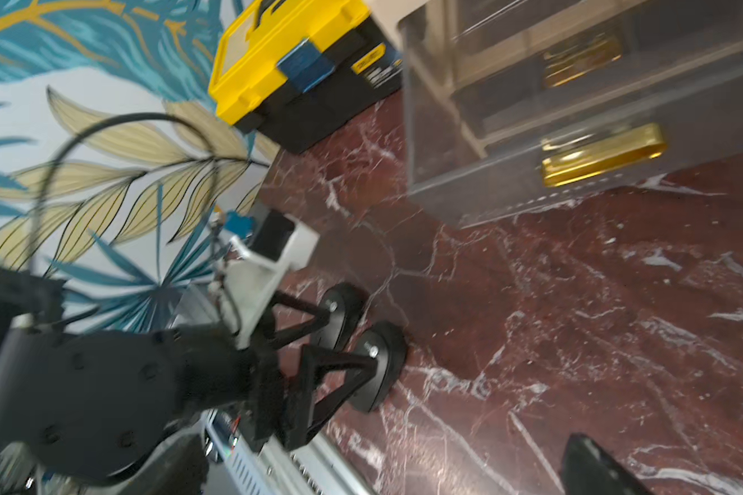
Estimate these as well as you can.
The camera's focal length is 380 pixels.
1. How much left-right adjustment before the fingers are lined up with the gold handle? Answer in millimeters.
right 96 millimeters
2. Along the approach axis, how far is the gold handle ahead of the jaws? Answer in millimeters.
101 millimeters
